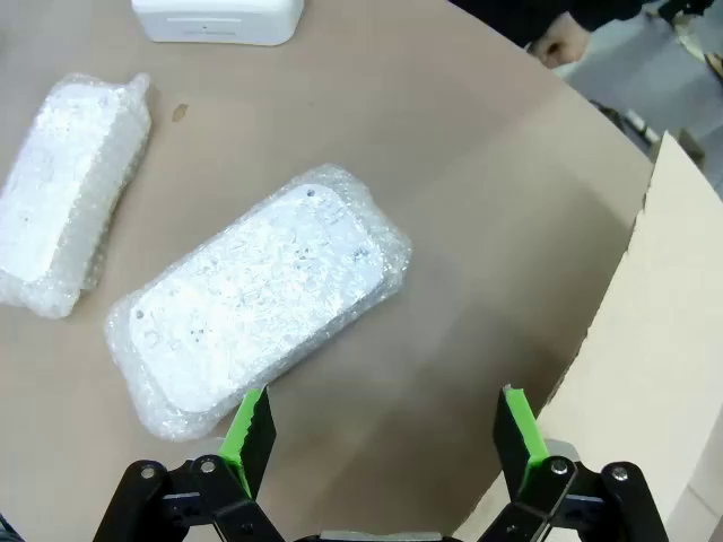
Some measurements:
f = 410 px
Let me check the distance from the spot at x=84, y=475 to the spot at x=475, y=456. (Unit: centimeters) Estimated: 27.1 cm.
Please estimate how far the spot at x=46, y=420 lies from the spot at x=512, y=294. (Unit: centimeters) Best guess: 34.4 cm.
Please identify which of the spot at x=520, y=79 and the spot at x=475, y=456 is nearest the camera. The spot at x=475, y=456 is closest.
